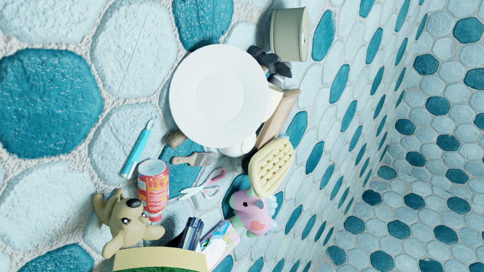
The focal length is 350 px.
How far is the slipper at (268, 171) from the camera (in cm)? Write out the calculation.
Edges: (287, 138), (253, 192)
Physical size across the line of sight ≈ 17.7 cm
Apparent size = √((287 - 253)² + (192 - 138)²) = 64 px
Distance = focal length · physical size / apparent size = 350 · 17.7 / 64 = 96.8 cm
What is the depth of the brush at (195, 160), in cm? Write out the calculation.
Edges: (170, 160), (214, 158)
Physical size across the line of sight ≈ 10.4 cm
Apparent size = √((214 - 170)² + (160 - 158)²) = 44 px
Distance = focal length · physical size / apparent size = 350 · 10.4 / 44 = 82.7 cm
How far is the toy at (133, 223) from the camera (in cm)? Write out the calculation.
Edges: (104, 244), (164, 233)
Physical size across the line of sight ≈ 11.0 cm
Apparent size = √((164 - 104)² + (244 - 233)²) = 61 px
Distance = focal length · physical size / apparent size = 350 · 11.0 / 61 = 63.1 cm
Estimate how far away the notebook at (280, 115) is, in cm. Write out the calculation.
Edges: (296, 88), (259, 149)
Physical size across the line of sight ≈ 20.3 cm
Apparent size = √((296 - 259)² + (149 - 88)²) = 71 px
Distance = focal length · physical size / apparent size = 350 · 20.3 / 71 = 100.1 cm
